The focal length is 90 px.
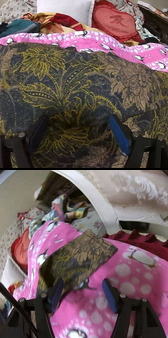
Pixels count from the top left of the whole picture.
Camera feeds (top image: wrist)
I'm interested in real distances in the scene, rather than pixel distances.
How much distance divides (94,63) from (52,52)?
7.9cm

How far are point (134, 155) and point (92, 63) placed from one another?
148 millimetres

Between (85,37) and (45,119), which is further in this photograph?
(85,37)

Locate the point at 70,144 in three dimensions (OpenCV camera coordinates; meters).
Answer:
(-0.018, 0.086, 0.113)

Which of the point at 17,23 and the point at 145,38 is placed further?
the point at 145,38

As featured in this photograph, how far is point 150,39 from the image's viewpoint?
19.30 inches

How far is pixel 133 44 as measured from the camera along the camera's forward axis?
1.558 ft

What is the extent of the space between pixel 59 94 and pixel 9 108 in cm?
7.9

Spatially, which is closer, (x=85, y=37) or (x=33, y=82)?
(x=33, y=82)

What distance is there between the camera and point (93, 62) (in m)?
0.168

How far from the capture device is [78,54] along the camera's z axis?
175 mm

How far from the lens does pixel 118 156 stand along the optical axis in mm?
109

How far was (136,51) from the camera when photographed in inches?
15.90

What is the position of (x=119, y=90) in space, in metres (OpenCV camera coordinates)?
(0.060, 0.010, 0.148)

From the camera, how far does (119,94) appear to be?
146 mm

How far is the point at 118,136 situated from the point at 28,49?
0.616ft

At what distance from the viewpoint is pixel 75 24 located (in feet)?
1.425
